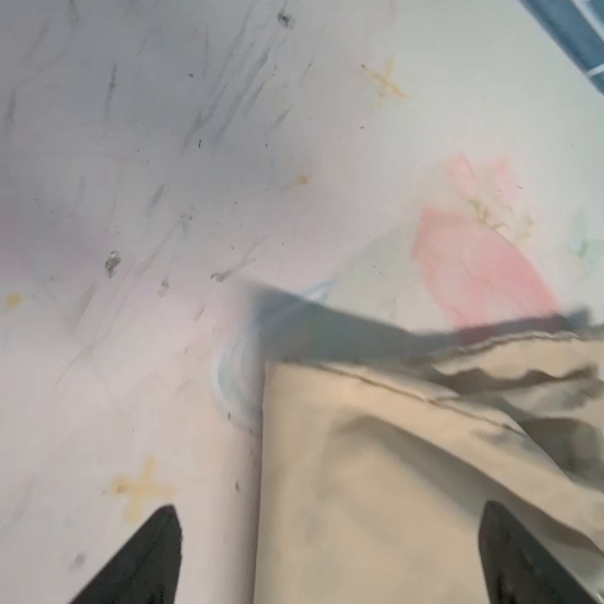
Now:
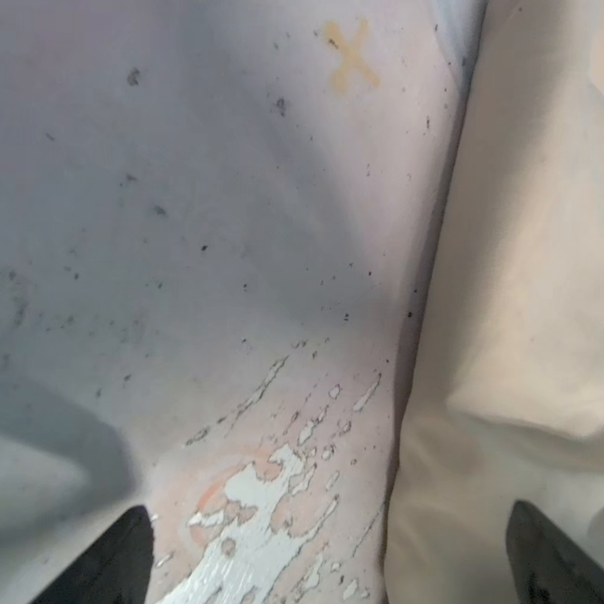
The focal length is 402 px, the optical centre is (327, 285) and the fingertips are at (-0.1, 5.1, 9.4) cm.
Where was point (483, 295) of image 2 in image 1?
out of view
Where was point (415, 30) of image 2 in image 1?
[206, 430]
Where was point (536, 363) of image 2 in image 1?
out of view
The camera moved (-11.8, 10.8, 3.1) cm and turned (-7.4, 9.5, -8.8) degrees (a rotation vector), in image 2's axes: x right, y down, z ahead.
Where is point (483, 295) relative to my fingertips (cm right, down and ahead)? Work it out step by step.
Same point in image 1: out of view, so can't triangulate
Depth by eye ≈ 13.6 cm
Right of the camera = (x - centre x) * depth / focal length = (483 - 327) * 13.6 / 402 = 5.3 cm
Down from the camera = (y - centre y) * depth / focal length = (295 - 285) * 13.6 / 402 = 0.3 cm
Offset = (right, down, depth) - fingertips = (5.3, 0.3, 13.6) - (-0.1, 5.1, 9.4) = (5.4, -4.8, 4.2) cm
If I closed now, would that point be between the fingertips? no
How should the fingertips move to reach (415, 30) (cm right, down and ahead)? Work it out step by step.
Same point in image 1: (206, 430)
Lens distortion: small, but non-square pixels can throw off triangulation
Depth by eye ≈ 13.8 cm
Right of the camera ≈ 3.0 cm
Down from the camera ≈ -8.2 cm
Offset = (right, down, depth) - fingertips = (3.0, -8.2, 13.8) - (-0.1, 5.1, 9.4) = (3.1, -13.3, 4.4) cm
If I closed now, would that point be between the fingertips? no
